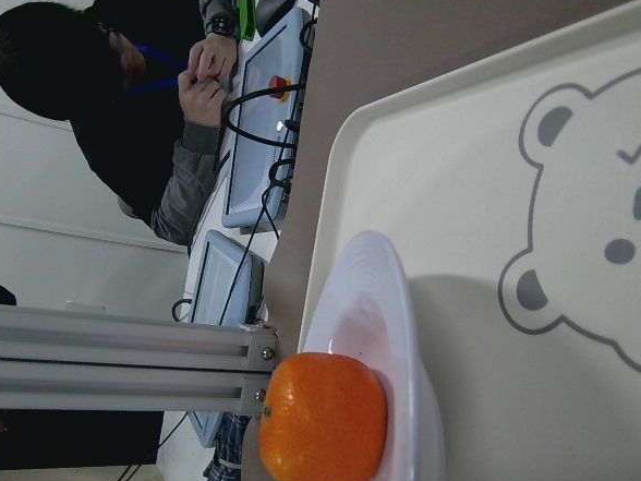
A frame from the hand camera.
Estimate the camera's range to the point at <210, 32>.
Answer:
39.6in.
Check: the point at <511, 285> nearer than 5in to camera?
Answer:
No.
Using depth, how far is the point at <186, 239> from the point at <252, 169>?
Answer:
16.4in.
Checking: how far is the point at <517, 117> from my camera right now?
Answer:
9.1in.
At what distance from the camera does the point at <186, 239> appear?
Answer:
43.7in.
